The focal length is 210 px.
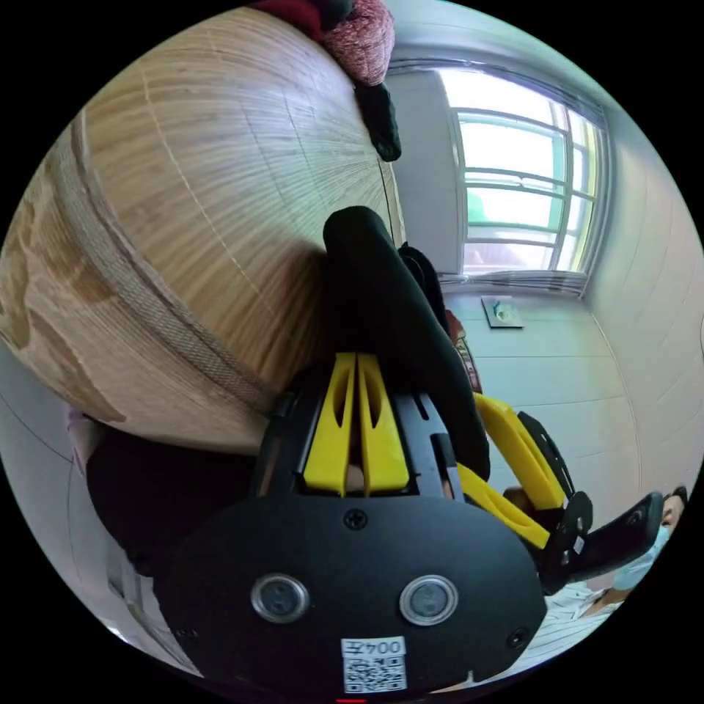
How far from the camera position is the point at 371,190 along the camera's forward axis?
2.393 feet

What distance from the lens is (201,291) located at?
129mm

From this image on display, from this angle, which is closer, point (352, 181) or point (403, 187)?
point (352, 181)

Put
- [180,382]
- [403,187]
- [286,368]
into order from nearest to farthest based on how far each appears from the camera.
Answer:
1. [180,382]
2. [286,368]
3. [403,187]

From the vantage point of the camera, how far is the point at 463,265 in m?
4.495

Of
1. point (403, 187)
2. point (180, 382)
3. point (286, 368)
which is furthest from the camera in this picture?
point (403, 187)

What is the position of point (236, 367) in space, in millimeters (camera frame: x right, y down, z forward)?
(-109, 8, 167)

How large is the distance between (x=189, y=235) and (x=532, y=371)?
4808mm

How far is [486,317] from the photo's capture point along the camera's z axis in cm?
435.2

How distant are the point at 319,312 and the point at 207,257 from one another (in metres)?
0.199

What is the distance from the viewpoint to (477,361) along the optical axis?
12.368 ft

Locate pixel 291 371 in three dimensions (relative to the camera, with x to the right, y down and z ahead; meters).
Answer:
(-0.081, 0.015, 0.247)

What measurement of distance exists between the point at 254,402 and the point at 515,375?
14.709 ft

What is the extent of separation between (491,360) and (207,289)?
4.564 metres

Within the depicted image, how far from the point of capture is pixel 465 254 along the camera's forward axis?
4273 mm

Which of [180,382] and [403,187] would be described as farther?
[403,187]

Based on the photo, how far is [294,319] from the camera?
255 mm

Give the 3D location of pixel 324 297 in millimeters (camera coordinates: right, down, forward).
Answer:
(-55, -104, 336)

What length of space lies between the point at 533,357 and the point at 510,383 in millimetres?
948

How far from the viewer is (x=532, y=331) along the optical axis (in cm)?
373.7

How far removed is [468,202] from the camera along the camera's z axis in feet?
10.616

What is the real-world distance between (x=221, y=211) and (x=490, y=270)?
19.244 feet

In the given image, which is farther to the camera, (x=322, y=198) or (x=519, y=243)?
(x=519, y=243)
